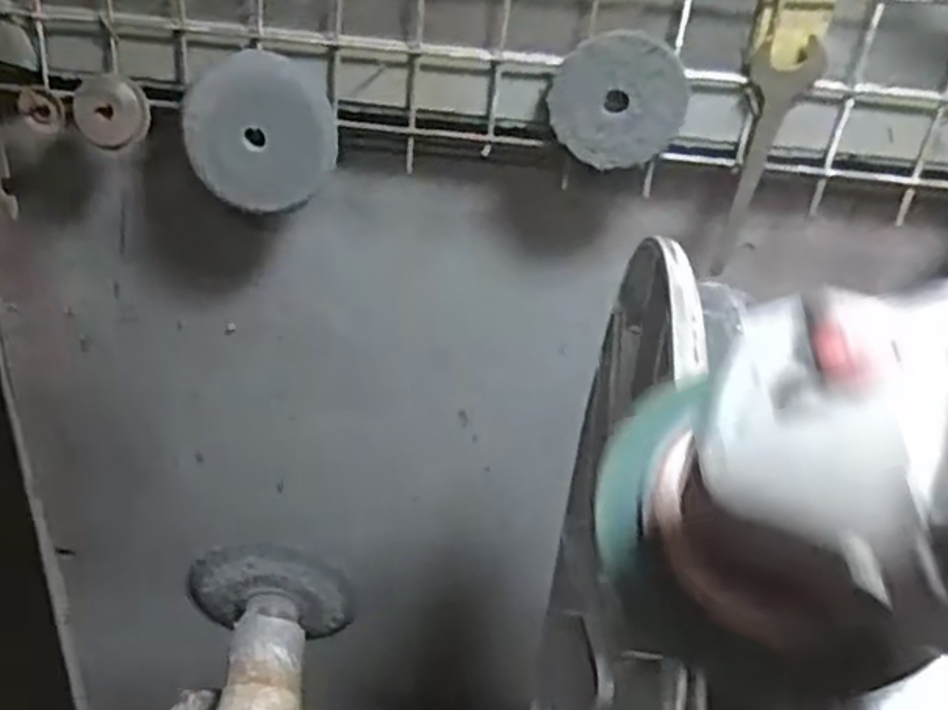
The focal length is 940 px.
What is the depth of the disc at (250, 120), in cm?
65.4
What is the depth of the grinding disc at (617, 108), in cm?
59.8
